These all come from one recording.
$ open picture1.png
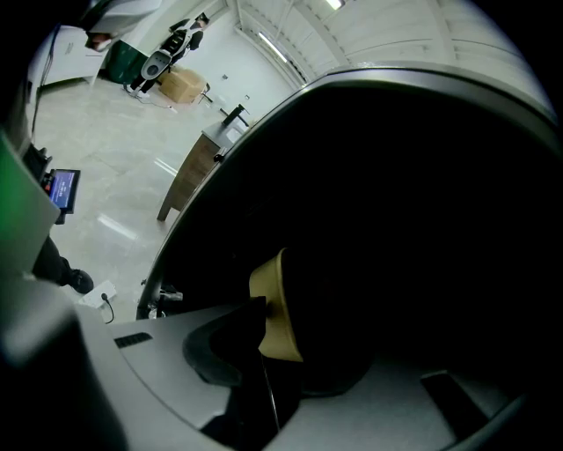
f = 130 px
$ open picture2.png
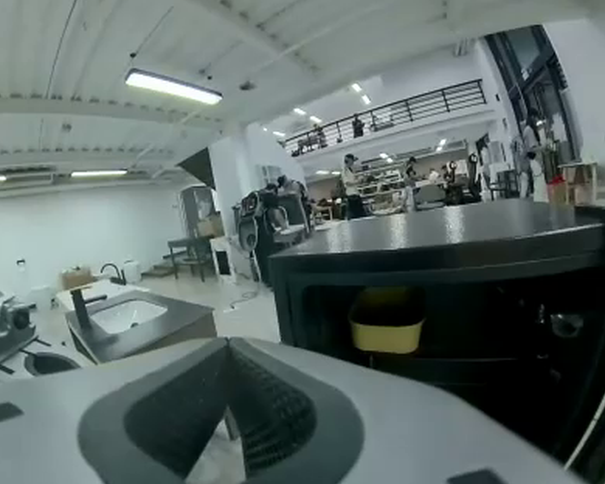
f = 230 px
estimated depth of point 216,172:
410.8 centimetres
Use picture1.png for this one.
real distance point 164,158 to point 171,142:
41.1 centimetres
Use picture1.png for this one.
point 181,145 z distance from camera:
139.7 centimetres
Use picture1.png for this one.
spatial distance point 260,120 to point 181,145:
215.2 centimetres
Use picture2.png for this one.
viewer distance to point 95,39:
102.4 centimetres
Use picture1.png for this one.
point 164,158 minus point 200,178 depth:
40.8 centimetres
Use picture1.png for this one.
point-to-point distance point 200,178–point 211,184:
77.3 centimetres
